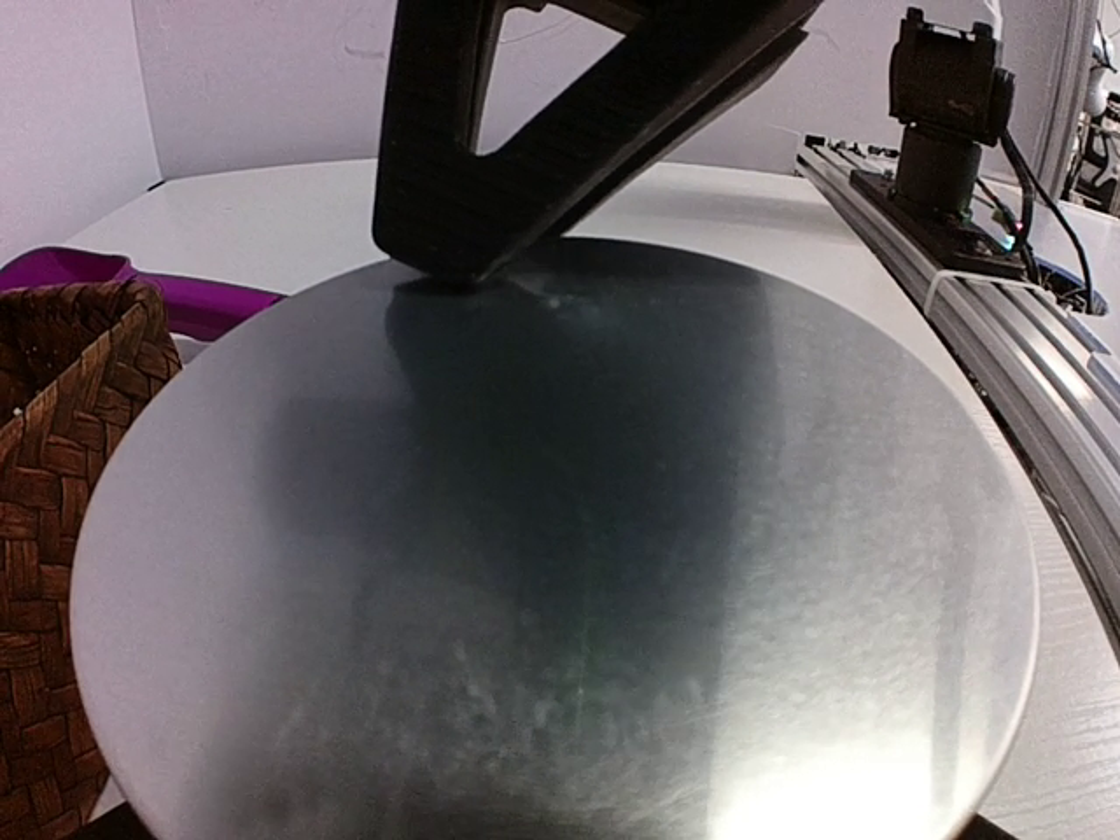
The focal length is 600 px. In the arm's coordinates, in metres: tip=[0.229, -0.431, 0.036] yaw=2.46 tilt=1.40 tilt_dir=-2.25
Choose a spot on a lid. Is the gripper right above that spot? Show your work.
Lid: at (560, 580)
Where the gripper would land: (540, 716)
Gap right in the image ≈ 0.003 m
Gap up in the image ≈ -0.015 m (measured parallel to the ground, though from here the point appears above the landing spot)
Image right, in the arm's axes = (cos(yaw), sin(yaw)) = (cos(2.46), sin(2.46)) = (-0.777, 0.630)
Image up, in the arm's axes = (-sin(yaw), cos(yaw)) = (-0.630, -0.777)
Move = gap right × image right + gap up × image up = 0.003 × (-0.777, 0.630) + (-0.015) × (-0.630, -0.777) = (0.007, 0.014) m
New position = tip + move = (0.229, -0.431) + (0.007, 0.014) = (0.236, -0.417) m
Length of the move = √(0.007² + 0.014²) = 0.016 m
Lined up (within 0.02 m)? 0.016 < 0.02, so yes
